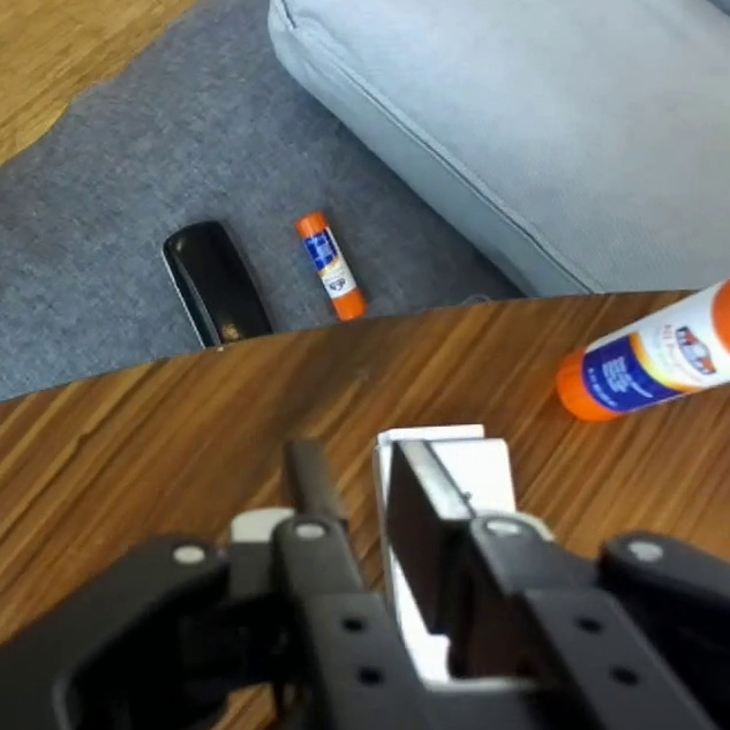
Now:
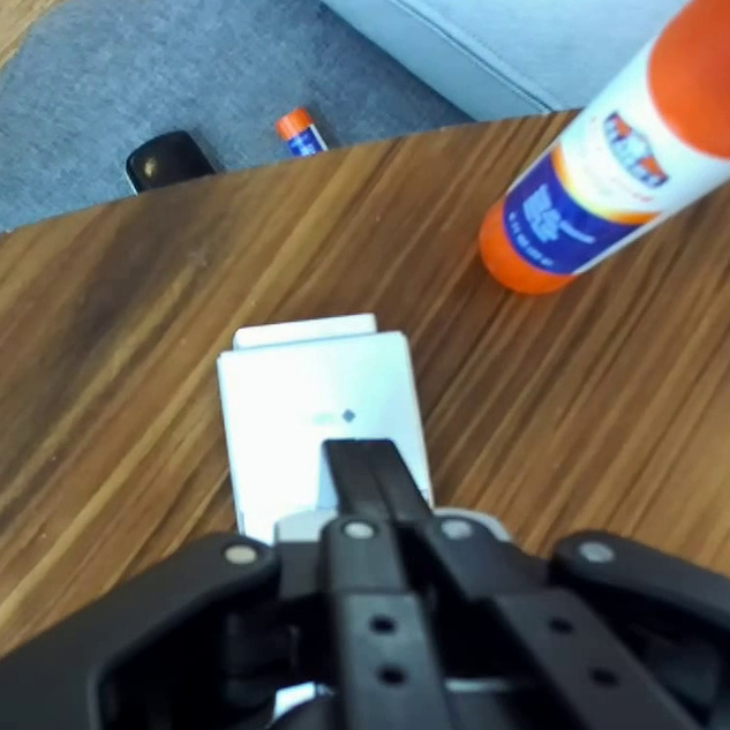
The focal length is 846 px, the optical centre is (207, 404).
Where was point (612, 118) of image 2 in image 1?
[683, 330]
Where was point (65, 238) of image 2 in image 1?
[269, 352]
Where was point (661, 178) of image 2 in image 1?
[711, 370]
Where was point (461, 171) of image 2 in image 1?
[545, 329]
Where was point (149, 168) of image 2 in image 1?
[179, 247]
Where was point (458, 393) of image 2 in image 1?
[539, 486]
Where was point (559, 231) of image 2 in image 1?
[629, 387]
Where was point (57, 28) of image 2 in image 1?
[99, 113]
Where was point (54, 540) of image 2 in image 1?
hidden
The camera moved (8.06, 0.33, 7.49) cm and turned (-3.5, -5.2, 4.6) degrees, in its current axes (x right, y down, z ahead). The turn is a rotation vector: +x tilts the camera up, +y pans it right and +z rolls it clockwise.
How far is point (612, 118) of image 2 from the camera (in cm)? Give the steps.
Match in image 1: (683, 330)
Lens distortion: small
With the camera's turn undone = (683, 330) rotated by (3.5, 5.2, -4.6) degrees = (784, 228)
Parallax in x = 784 - 612 = 172 px
Pixels from centre = 784 - 207 = 577 px
Depth = (focal length * move right - pixels from centre * move ahead) / parallax = (846 * 8.06 - 577 * 7.49) / 172 = (6818.76 - 4321.73) / 172 = 2497.03 / 172 = 14.5 cm
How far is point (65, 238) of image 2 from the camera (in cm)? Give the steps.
Match in image 1: (269, 352)
Lens distortion: small
With the camera's turn undone = (269, 352) rotated by (3.5, 5.2, -4.6) degrees = (341, 291)
Parallax in x = 341 - 65 = 276 px
Pixels from centre = 341 - 207 = 134 px
Depth = (focal length * move right - pixels from centre * move ahead) / parallax = (846 * 8.06 - 134 * 7.49) / 276 = (6818.76 - 1003.66) / 276 = 5815.1 / 276 = 21.1 cm
